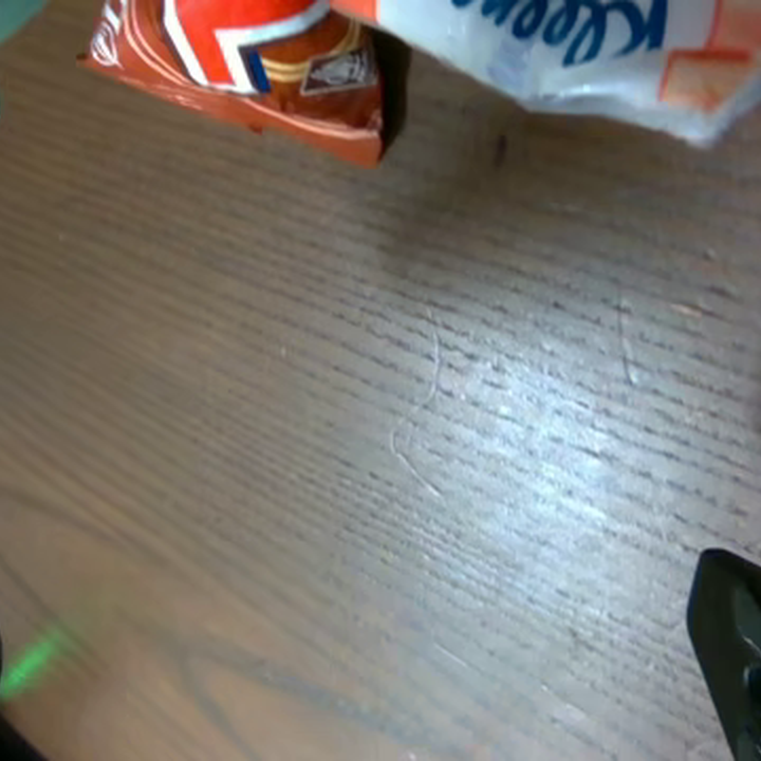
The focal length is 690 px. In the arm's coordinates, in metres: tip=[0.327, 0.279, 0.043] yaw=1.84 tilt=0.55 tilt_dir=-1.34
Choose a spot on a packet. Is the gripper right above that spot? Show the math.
Packet: pixel (261, 62)
Going straight down, the gripper lands at: (467, 462)
Offset right in the image: about -0.026 m
Offset up in the image: about 0.072 m
Image right, in the arm's axes = (cos(yaw), sin(yaw)) = (cos(1.84), sin(1.84)) = (-0.266, 0.964)
Image up, in the arm's axes = (-sin(yaw), cos(yaw)) = (-0.964, -0.266)
Move = offset right * image right + offset up * image up = -0.026 * (-0.266, 0.964) + 0.072 * (-0.964, -0.266) = (-0.062, -0.044) m
Goal = tip + move = (0.327, 0.279) + (-0.062, -0.044) = (0.265, 0.235) m
Length of the move = sqrt((-0.062)^2 + (-0.044)^2) = 0.076 m
Lined up (within 0.02 m)? 0.076 >= 0.02, so no
